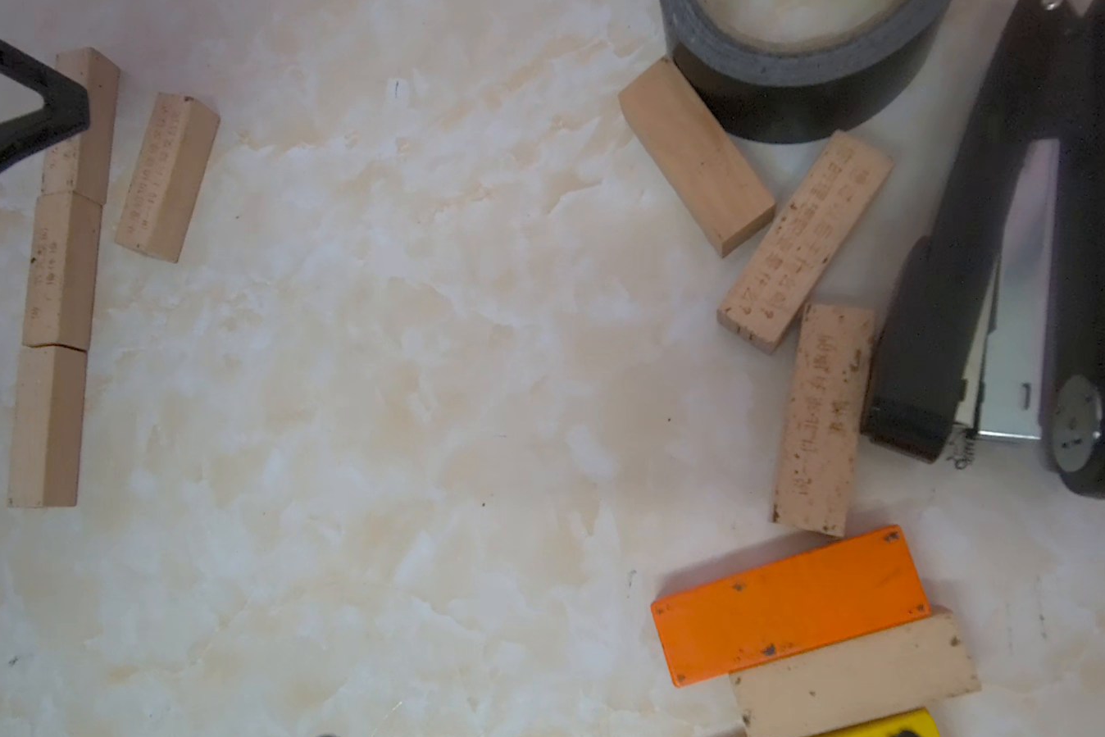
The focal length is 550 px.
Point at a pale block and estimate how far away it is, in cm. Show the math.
Pixel: (856, 680)
Endpoints: (743, 716), (965, 645)
Apparent span = √((965 - 743)² + (716 - 645)²) = 233 px
Real span ≈ 7.4 cm
Distance = focal length · real span / apparent span = 550 · 7.4 / 233 = 17.5 cm
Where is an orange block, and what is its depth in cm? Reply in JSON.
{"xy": [790, 602], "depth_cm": 19.0}
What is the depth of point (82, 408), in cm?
28.6
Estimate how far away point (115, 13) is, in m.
0.311
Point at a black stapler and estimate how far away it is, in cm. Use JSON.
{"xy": [1018, 241], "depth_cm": 17.7}
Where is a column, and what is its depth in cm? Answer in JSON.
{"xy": [55, 284], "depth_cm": 28.0}
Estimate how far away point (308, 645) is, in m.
0.245
